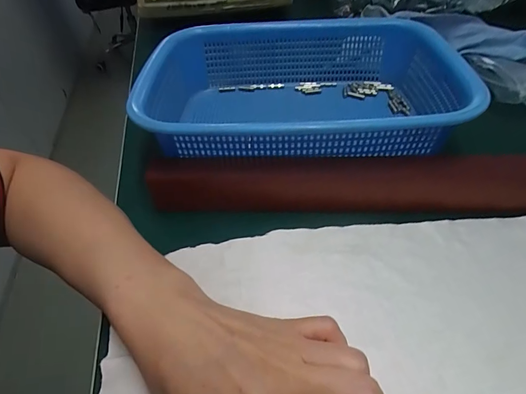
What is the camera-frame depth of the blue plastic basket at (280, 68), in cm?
33.5
